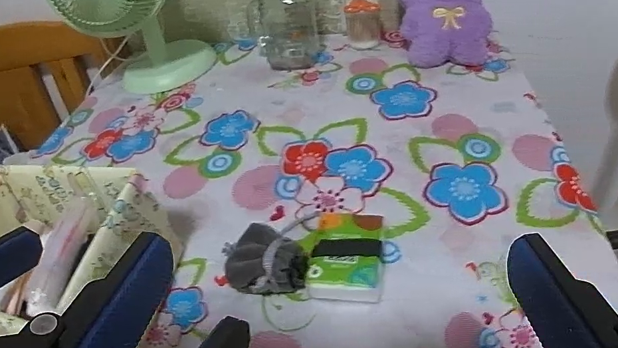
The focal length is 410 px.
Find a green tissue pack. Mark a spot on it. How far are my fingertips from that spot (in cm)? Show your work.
Where the fingertips would meet: pixel (342, 233), depth ~ 12.9 cm
Green tissue pack: pixel (347, 260), depth ~ 28.9 cm
Ahead = object depth - fingertip depth = 28.9 - 12.9 = 16.0 cm
Right of the fingertips ~ 0.5 cm
Down from the fingertips ~ 6.6 cm
Distance = sqrt(ahead**2 + right**2 + down**2) = sqrt(16.0**2 + 0.5**2 + 6.6**2) = 17.3 cm
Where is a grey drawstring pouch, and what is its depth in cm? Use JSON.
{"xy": [266, 263], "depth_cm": 28.0}
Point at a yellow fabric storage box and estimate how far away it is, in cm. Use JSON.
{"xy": [129, 217], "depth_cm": 26.1}
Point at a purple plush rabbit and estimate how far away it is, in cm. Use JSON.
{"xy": [444, 0], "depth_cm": 55.1}
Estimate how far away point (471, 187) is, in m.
0.372
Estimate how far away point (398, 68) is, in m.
0.585
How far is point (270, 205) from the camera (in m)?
0.380
